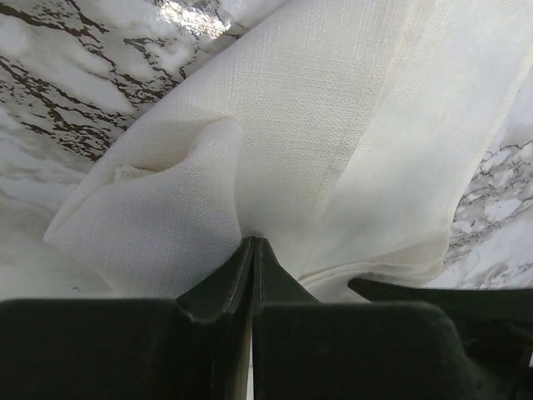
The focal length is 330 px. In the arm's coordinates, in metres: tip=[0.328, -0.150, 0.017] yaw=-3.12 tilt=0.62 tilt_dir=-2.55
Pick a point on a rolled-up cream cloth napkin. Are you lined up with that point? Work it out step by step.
Rolled-up cream cloth napkin: pixel (330, 137)
Where the gripper would land if it went straight down: (253, 243)
Offset right in the picture ≈ 0.037 m
Offset up in the picture ≈ 0.045 m
Picture right, in the arm's axes = (cos(yaw), sin(yaw)) = (cos(-3.12), sin(-3.12)) = (-1.000, -0.022)
Picture up, in the arm's axes = (-sin(yaw), cos(yaw)) = (0.022, -1.000)
Move = offset right × picture right + offset up × picture up = 0.037 × (-1.000, -0.022) + 0.045 × (0.022, -1.000) = (-0.036, -0.046) m
Target = tip + move = (0.328, -0.150) + (-0.036, -0.046) = (0.292, -0.196) m
Length of the move = √((-0.036)² + (-0.046)²) = 0.058 m
Lined up (within 0.02 m)? 0.058 ≥ 0.02, so no
